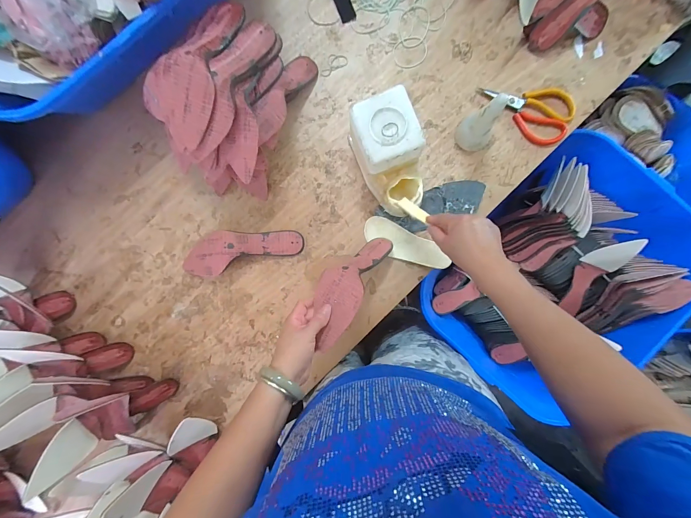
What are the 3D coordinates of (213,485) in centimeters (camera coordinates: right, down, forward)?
(-14.3, 24.6, 31.9)

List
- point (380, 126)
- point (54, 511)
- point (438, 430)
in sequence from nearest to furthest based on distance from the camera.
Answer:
point (438, 430) < point (380, 126) < point (54, 511)

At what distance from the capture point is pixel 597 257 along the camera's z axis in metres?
0.73

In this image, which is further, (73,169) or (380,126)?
(73,169)

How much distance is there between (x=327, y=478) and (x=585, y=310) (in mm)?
810

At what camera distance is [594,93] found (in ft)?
1.95

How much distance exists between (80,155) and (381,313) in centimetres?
76.0

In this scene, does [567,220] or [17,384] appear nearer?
[17,384]

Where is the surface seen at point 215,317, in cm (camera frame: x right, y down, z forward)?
(-28.2, 12.7, 63.5)

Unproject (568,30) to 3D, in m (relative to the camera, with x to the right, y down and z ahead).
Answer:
(0.431, -0.443, 0.569)

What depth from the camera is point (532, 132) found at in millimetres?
594

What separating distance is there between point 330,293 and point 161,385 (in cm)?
44.7

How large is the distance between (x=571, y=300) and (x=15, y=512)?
138.4cm

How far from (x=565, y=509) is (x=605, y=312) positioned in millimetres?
739

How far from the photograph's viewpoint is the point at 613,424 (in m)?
0.29

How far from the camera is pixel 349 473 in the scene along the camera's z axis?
21.8 cm

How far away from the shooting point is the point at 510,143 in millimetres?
605

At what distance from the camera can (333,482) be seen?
0.21 metres

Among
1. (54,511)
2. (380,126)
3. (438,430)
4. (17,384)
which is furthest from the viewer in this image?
(54,511)

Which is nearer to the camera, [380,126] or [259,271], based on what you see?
[380,126]

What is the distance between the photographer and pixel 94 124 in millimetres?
657

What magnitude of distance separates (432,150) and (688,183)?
1.34 metres

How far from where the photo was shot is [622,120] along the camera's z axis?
1.11m
